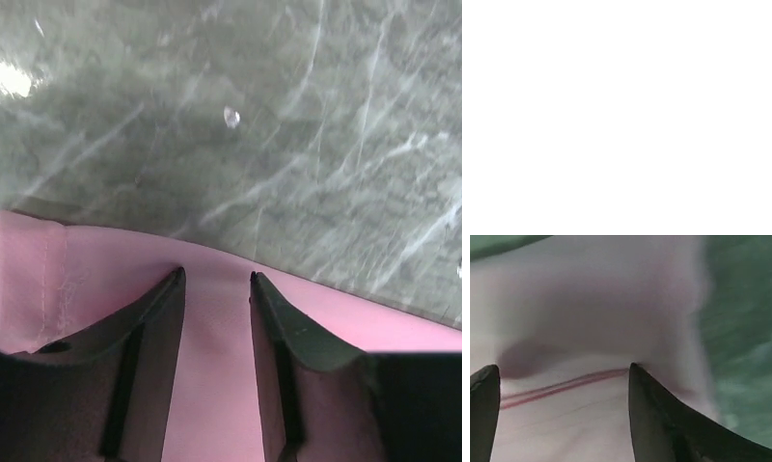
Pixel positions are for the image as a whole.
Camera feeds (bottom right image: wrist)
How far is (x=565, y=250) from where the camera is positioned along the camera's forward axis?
13.2cm

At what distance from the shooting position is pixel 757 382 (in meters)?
0.155

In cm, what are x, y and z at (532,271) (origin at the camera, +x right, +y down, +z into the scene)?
(-3.0, -2.6, 13.6)

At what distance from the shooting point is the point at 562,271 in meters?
0.135

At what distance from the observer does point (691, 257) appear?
0.132 metres

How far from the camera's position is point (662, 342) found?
148mm

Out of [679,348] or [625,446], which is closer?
[679,348]

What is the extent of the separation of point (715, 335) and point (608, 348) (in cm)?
3.8

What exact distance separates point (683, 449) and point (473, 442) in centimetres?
6.2

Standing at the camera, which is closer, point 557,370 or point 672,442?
point 672,442

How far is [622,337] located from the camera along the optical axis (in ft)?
0.484

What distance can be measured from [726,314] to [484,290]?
0.084 meters

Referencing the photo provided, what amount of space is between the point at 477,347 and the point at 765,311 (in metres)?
0.104

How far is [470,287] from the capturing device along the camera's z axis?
139 mm

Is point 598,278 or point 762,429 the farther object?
point 762,429

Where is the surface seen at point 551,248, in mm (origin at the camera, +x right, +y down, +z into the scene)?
(-23, -33, 132)

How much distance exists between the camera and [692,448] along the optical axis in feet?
0.259
